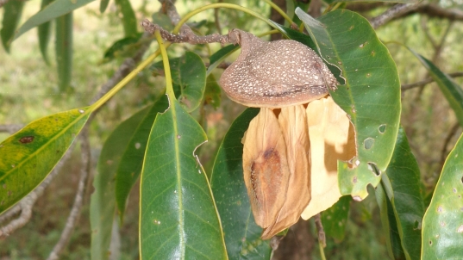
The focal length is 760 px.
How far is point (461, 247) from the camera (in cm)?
28.8
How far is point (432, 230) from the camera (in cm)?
28.7
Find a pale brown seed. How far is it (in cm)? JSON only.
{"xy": [296, 167], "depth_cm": 29.9}
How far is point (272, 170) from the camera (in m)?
0.302
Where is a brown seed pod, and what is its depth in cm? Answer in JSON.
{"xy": [275, 73], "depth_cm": 29.5}
